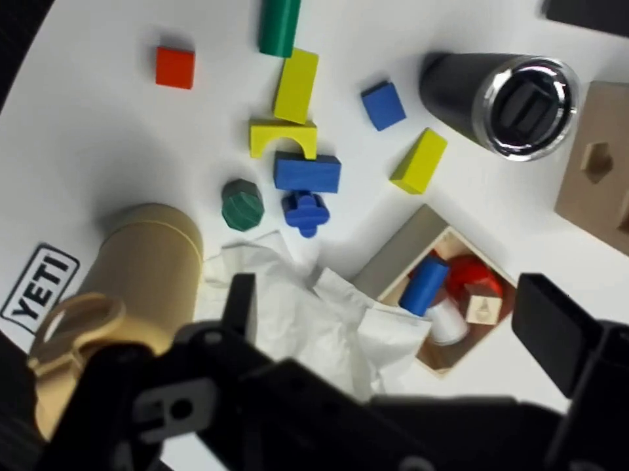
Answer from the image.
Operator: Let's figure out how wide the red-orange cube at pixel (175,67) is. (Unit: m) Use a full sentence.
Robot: The real width of the red-orange cube at pixel (175,67) is roughly 0.032m.
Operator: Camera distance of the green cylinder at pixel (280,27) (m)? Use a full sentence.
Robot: From where the picture was taken, the green cylinder at pixel (280,27) is about 0.407m away.
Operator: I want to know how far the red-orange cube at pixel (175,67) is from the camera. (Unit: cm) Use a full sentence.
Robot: The distance from the camera to the red-orange cube at pixel (175,67) is 40.8cm.
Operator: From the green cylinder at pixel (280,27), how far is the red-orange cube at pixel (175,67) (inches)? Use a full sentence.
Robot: The distance of the green cylinder at pixel (280,27) from the red-orange cube at pixel (175,67) is about 3.7in.
